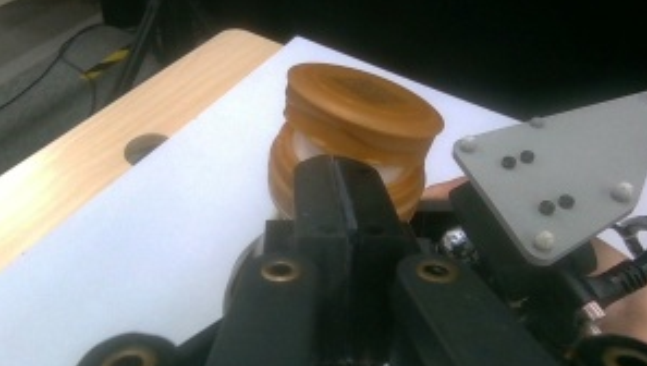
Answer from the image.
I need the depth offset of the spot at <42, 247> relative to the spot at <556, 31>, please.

That's about -46.1 centimetres.

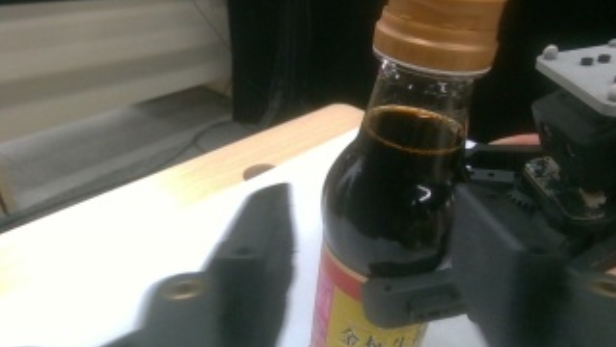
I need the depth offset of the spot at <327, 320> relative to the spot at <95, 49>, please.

That's about -121.4 centimetres.

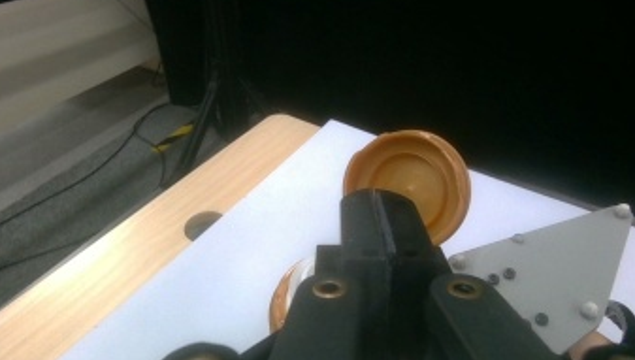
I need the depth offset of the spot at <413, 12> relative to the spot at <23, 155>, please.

That's about -70.2 centimetres.

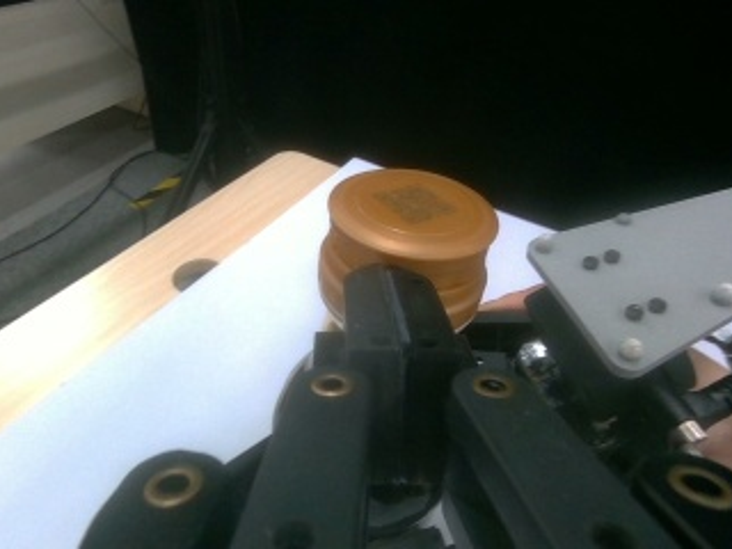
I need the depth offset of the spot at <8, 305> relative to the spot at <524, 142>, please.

That's about 33.9 centimetres.

